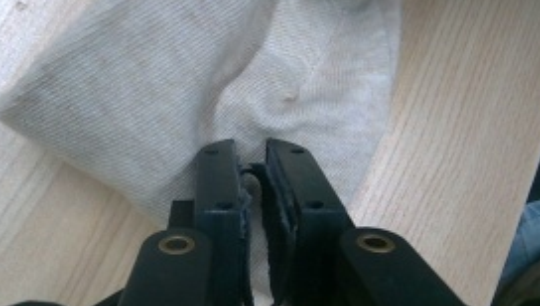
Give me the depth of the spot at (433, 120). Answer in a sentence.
The depth is 0.140 metres.

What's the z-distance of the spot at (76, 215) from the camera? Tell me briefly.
Maybe 0.105 metres.

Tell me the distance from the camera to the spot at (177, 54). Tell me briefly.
About 0.089 metres from the camera.

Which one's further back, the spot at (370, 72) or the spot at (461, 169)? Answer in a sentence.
My answer is the spot at (461, 169).

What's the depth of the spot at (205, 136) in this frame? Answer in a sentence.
I'd estimate 0.094 metres.

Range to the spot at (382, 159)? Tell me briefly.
Estimated at 0.133 metres.

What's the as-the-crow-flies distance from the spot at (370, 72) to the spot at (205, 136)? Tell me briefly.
Approximately 0.047 metres.

